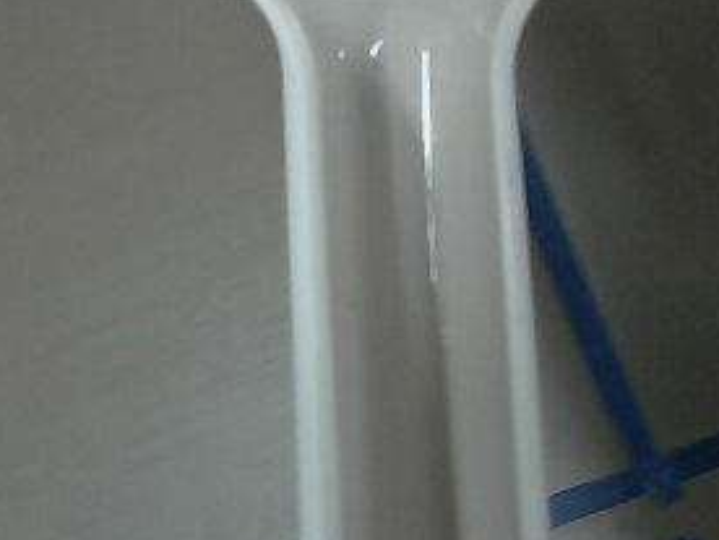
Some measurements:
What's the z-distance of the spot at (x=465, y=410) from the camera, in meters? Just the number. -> 0.154
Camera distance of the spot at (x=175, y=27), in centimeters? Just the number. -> 39.0
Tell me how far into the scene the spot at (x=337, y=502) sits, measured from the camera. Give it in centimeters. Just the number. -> 14.7
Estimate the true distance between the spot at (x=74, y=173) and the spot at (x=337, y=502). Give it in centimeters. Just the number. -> 27.7
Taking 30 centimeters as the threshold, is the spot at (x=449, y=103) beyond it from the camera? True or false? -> False.
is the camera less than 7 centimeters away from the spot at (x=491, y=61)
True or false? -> False.
